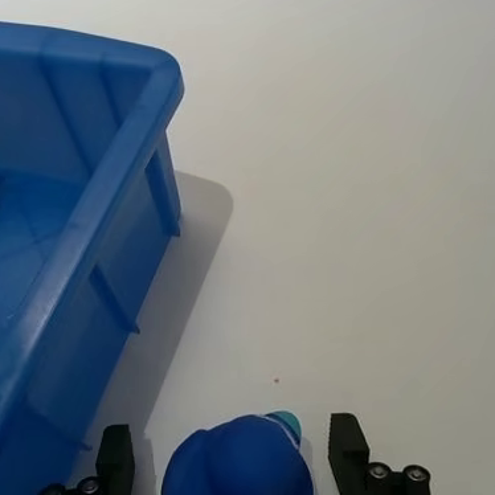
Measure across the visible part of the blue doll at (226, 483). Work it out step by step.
True span ≈ 4.5 cm
Edges: (161, 488), (312, 477)
Span in the image = sqrt((312 - 161)^2 + (488 - 477)^2) = 151 px
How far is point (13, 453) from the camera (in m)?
0.141
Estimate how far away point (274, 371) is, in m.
0.193
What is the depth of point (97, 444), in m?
0.185
